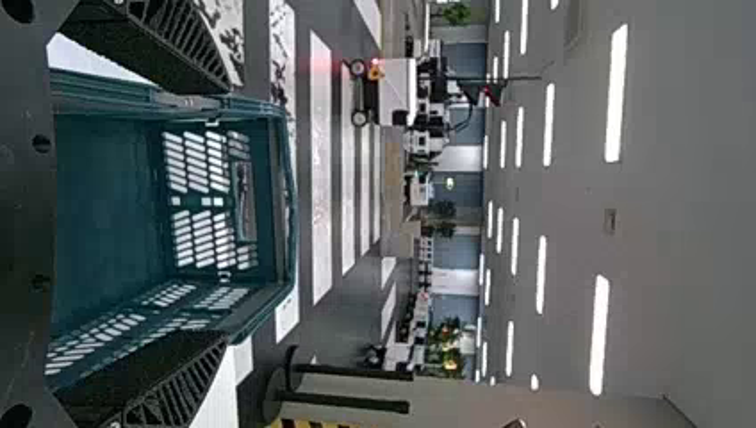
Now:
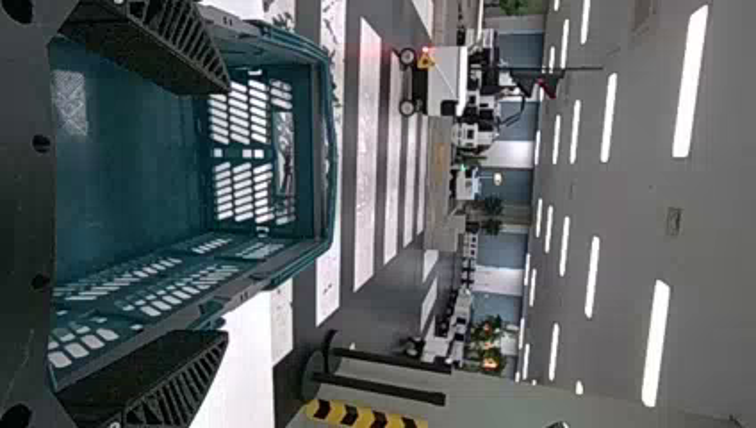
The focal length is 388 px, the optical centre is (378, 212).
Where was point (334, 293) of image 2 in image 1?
[293, 308]
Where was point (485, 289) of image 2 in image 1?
[443, 291]
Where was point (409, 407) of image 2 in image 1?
[373, 418]
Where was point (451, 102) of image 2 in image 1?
[402, 112]
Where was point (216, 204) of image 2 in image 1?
[176, 251]
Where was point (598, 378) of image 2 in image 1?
[551, 370]
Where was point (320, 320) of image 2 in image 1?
[280, 336]
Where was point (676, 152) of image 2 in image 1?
[609, 157]
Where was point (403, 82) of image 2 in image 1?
[355, 93]
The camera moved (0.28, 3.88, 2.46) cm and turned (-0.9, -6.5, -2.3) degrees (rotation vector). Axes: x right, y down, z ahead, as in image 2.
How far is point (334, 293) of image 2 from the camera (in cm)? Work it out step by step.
In image 1: (293, 308)
Lens distortion: small
With the camera's turn undone = (293, 308) rotated by (0.9, 6.5, 2.3) degrees = (335, 297)
Shift in y = 297 - 293 = 4 px, too small to triangulate
Depth ≈ 287.3 cm
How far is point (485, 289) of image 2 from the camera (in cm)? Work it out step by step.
In image 1: (443, 291)
Lens distortion: small
With the camera's turn undone = (443, 291) rotated by (0.9, 6.5, 2.3) degrees = (486, 290)
Shift in x = 486 - 485 = 1 px, too small to triangulate
Depth ≈ 1414.6 cm
